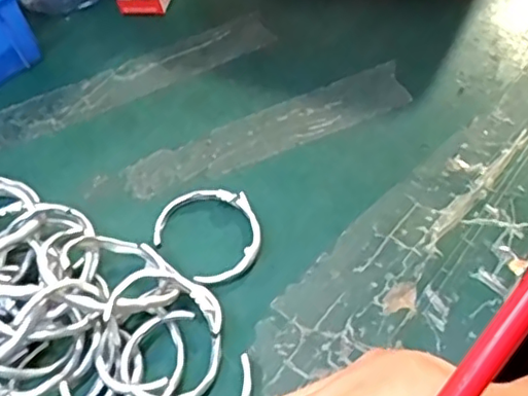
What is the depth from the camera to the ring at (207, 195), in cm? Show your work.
Opposite edges: (153, 237), (262, 237)
True size across the view ≈ 6.4 cm
Size in pixels = 262 - 153 = 109 px
Focal length ≈ 620 px
Depth = focal length × true size / size in pixels = 620 × 6.4 / 109 = 36.4 cm
